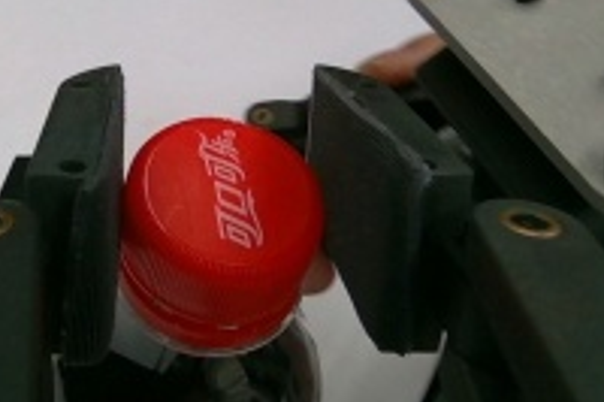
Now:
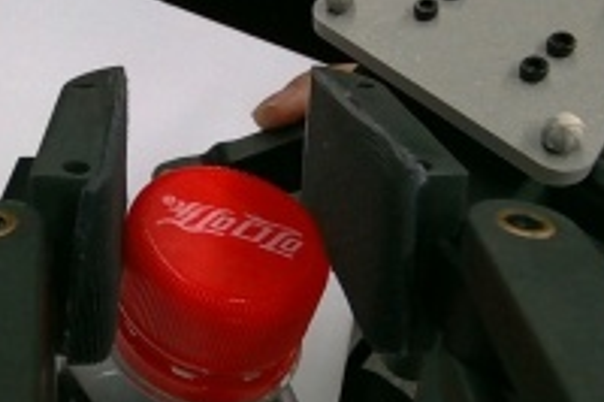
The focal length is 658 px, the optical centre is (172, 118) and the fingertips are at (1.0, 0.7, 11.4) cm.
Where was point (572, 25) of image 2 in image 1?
out of view
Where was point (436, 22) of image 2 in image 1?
[537, 7]
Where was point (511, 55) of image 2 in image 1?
out of view
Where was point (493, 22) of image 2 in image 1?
out of view
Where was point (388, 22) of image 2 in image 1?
[480, 0]
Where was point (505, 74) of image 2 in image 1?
[595, 80]
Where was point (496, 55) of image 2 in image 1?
[593, 57]
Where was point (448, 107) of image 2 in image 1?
[516, 107]
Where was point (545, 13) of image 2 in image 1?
out of view
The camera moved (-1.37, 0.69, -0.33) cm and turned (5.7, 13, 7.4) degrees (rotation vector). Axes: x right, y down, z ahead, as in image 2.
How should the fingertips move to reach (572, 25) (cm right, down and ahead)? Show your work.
In image 1: out of view, so can't triangulate
Depth ≈ 13.0 cm
Right of the camera = (x - centre x) · depth / focal length = (572 - 172) · 13.0 / 658 = 7.9 cm
Down from the camera = (y - centre y) · depth / focal length = (25 - 118) · 13.0 / 658 = -1.8 cm
From the fingertips = (right, down, depth) - fingertips = (7.9, -1.8, 13.0) - (1.0, 0.7, 11.4) = (6.9, -2.5, 1.6) cm
Would closing now pinch that exact spot? no
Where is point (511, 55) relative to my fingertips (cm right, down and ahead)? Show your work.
In image 1: out of view, so can't triangulate
Depth ≈ 13.0 cm
Right of the camera = (x - centre x) · depth / focal length = (511 - 172) · 13.0 / 658 = 6.7 cm
Down from the camera = (y - centre y) · depth / focal length = (55 - 118) · 13.0 / 658 = -1.2 cm
From the fingertips = (right, down, depth) - fingertips = (6.7, -1.2, 13.0) - (1.0, 0.7, 11.4) = (5.7, -1.9, 1.6) cm
Would closing now pinch that exact spot? no
